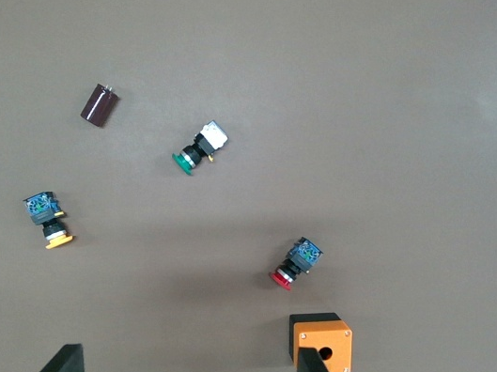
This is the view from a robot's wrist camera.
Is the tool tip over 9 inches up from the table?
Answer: yes
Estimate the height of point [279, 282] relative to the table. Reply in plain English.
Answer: Point [279, 282] is 0.8 inches above the table.
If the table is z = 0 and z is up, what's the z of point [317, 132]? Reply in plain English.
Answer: Relative to the table, the height of point [317, 132] is 0.0 inches.
